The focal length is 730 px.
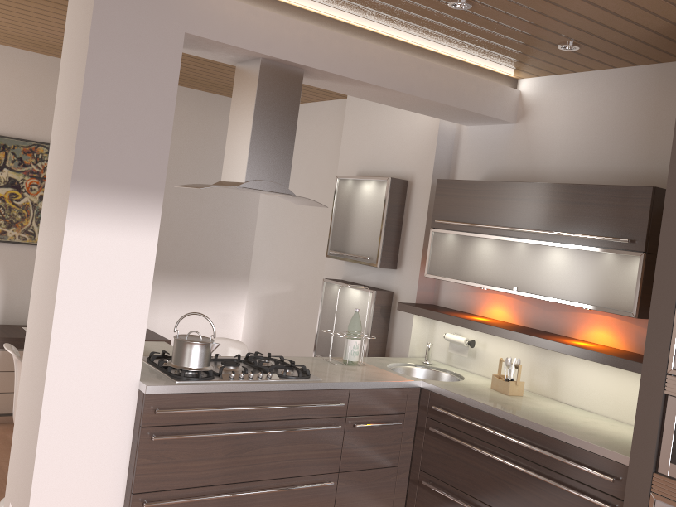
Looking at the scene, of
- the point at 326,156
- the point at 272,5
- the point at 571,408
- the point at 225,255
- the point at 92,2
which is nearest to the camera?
the point at 92,2

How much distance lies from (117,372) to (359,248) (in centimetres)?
225

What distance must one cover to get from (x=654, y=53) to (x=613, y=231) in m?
0.88

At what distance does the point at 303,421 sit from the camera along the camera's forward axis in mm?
3625

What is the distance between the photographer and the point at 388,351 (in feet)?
16.2

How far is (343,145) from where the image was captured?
5542mm

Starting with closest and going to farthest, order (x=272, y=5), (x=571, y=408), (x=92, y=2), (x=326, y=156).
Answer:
1. (x=92, y=2)
2. (x=272, y=5)
3. (x=571, y=408)
4. (x=326, y=156)

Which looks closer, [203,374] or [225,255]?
[203,374]

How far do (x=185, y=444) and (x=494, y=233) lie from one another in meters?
1.97

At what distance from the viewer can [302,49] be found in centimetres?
348

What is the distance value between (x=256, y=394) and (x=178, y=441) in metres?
0.42

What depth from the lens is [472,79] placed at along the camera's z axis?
4.15 metres

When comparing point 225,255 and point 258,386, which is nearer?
point 258,386

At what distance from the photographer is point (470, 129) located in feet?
15.4

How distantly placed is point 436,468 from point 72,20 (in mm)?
2831

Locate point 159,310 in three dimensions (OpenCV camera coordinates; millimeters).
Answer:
(-1545, 490, 6331)

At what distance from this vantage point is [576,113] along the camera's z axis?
13.3ft

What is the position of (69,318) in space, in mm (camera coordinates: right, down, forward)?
(-1097, 265, 2977)

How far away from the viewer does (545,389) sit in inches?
161

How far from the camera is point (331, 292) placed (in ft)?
17.2

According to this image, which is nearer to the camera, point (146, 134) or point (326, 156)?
point (146, 134)

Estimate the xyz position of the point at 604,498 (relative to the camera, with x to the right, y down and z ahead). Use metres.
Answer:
(1.11, 1.02, 3.14)

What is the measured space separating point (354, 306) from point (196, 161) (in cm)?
226
